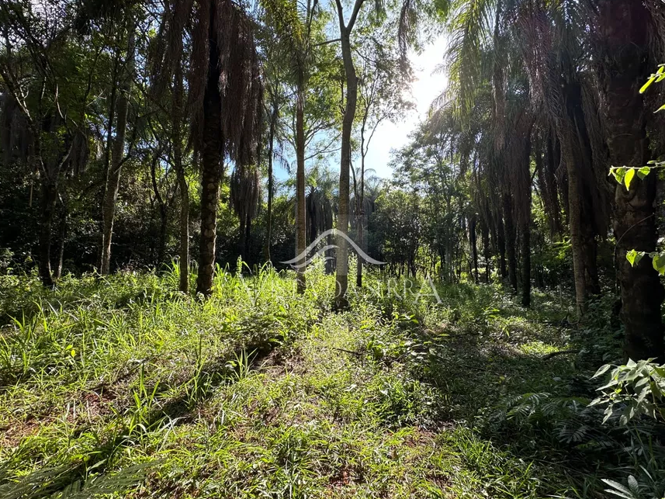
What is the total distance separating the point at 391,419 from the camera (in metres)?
2.57

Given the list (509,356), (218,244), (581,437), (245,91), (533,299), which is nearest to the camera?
(581,437)

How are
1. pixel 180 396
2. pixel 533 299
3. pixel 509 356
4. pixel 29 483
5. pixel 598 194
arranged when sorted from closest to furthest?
pixel 29 483 → pixel 180 396 → pixel 509 356 → pixel 598 194 → pixel 533 299

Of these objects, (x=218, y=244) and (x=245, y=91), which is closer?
(x=245, y=91)

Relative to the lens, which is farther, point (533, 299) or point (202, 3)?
point (533, 299)

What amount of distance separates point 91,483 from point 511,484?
2.38 meters

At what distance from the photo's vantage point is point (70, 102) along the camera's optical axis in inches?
291

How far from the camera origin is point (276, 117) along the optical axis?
10971 mm

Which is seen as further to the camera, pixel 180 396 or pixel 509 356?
pixel 509 356

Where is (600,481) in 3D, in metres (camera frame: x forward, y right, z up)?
(1.79, 1.69, -1.46)

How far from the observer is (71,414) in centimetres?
234

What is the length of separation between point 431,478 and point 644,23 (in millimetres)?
4498

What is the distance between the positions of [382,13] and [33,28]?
6116mm

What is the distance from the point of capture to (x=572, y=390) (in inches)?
109

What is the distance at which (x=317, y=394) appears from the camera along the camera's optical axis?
109 inches

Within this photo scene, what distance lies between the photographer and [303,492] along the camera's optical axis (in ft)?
5.61

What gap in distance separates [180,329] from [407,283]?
7.54 m

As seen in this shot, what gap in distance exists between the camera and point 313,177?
55.6ft

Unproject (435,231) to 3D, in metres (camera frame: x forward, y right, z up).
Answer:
(19.59, 6.82, 1.13)

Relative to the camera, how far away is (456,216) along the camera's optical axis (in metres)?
18.2

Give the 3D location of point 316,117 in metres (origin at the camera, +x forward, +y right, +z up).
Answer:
(11.13, -0.57, 4.77)

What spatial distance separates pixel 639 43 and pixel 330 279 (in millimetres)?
6678

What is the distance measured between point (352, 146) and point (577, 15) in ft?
31.8
